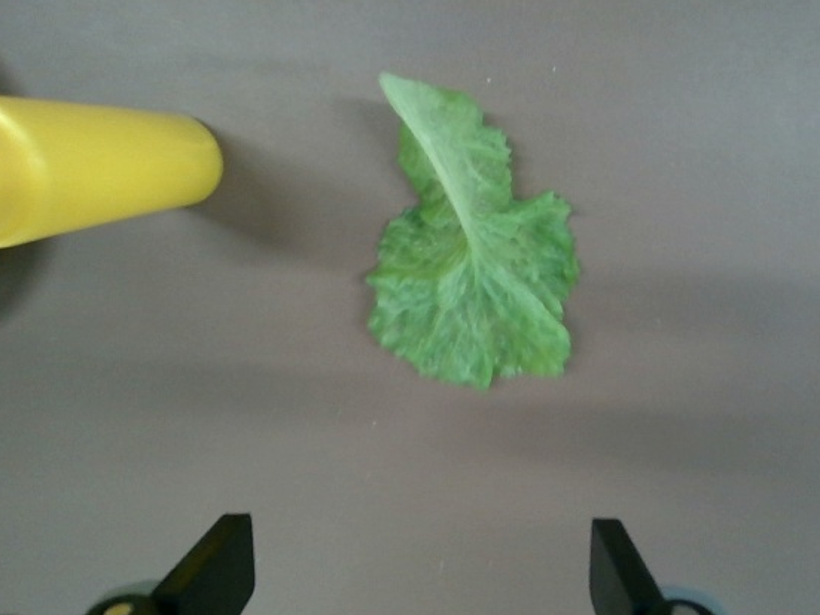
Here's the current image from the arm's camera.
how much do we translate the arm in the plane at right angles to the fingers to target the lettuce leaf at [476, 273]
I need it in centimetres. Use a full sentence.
To point right at the lettuce leaf at [476, 273], I need to shift 1.8 cm to the right and 6.8 cm up.

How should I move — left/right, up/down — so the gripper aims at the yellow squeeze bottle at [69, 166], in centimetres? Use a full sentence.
To aim the arm at the yellow squeeze bottle at [69, 166], jog it 12.1 cm to the left and 10.8 cm up.

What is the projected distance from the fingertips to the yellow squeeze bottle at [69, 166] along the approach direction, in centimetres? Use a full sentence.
To be level with the yellow squeeze bottle at [69, 166], the gripper must still advance 4.1 cm.

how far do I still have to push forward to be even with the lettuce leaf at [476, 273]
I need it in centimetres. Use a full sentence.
Projected onto the approach axis, the distance from the fingertips to the lettuce leaf at [476, 273] comes to 14.6 cm.

